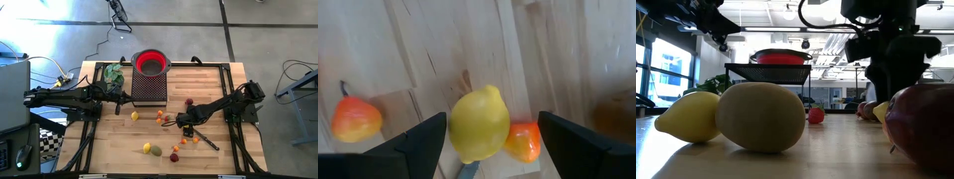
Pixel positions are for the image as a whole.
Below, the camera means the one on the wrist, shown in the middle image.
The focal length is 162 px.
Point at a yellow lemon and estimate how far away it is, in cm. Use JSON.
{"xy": [479, 123], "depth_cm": 10.3}
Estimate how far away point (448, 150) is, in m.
0.148
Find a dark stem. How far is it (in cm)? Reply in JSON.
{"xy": [342, 89], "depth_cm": 13.6}
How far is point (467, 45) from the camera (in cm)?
12.9
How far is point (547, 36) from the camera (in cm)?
12.7
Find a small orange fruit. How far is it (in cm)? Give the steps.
Location: (523, 142)
Opposite edges: (522, 122), (522, 161)
Size in pixels = 161 - 122 = 39 px
Real size ~ 2.9 cm
Distance from the camera = focal length * real size / size in pixels = 162 * 2.9 / 39 = 12.0 cm
